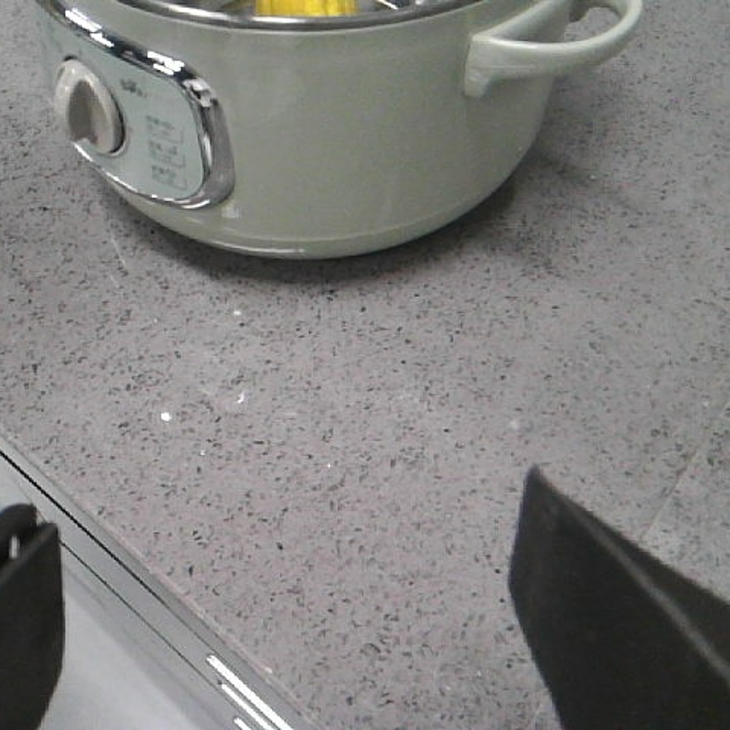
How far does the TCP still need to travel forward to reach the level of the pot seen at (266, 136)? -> Approximately 194 millimetres.
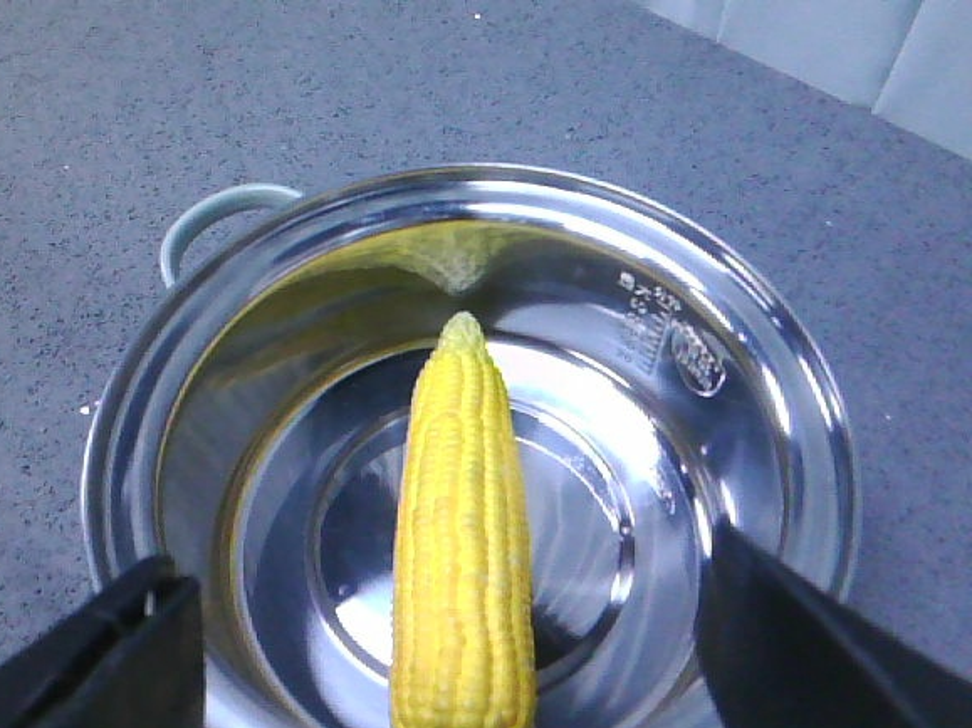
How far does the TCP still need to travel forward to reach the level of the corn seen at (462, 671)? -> Approximately 111 millimetres.
